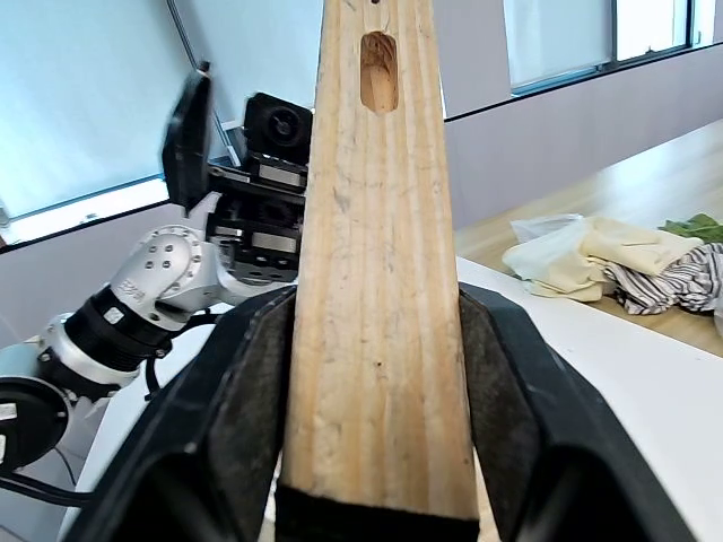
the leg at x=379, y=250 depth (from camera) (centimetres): 8.5
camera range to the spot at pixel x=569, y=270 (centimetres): 51.0
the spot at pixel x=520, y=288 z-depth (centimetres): 58.7
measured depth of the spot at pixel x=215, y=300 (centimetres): 28.8
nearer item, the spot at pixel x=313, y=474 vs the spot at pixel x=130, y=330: spot at pixel x=313, y=474
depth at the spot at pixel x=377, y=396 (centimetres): 7.1
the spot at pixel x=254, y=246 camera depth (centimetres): 20.3
